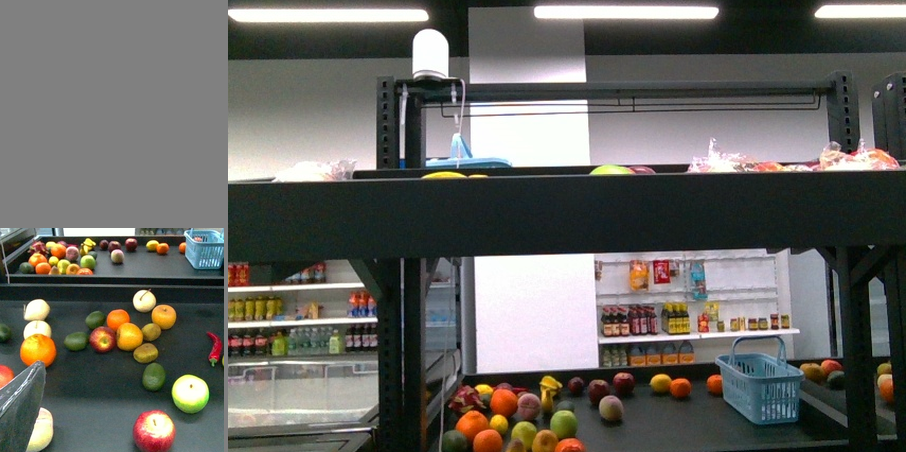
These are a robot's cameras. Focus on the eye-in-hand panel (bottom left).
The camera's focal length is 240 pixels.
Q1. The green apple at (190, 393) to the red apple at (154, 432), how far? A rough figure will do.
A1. roughly 13 centimeters

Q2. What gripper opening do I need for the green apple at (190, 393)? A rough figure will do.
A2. roughly 8 centimeters

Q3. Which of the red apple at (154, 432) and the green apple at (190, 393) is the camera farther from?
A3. the green apple

